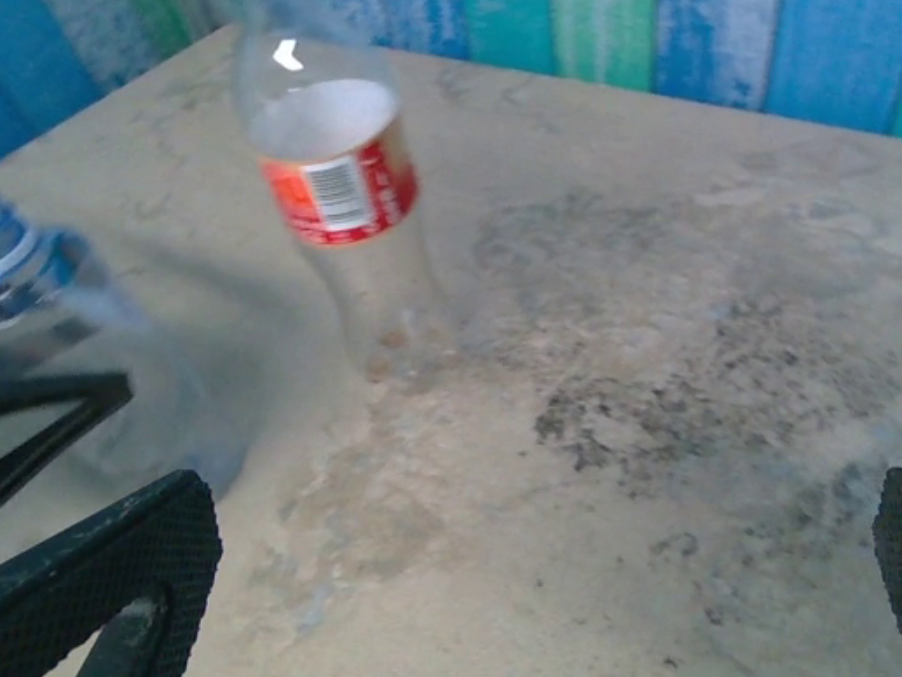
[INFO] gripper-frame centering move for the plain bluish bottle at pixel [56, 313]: left 0.180 m, then down 0.055 m
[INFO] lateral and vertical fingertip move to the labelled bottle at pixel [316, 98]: left 0.087 m, then up 0.012 m
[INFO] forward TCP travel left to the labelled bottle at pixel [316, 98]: 0.187 m
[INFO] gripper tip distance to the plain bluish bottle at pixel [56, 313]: 0.235 m
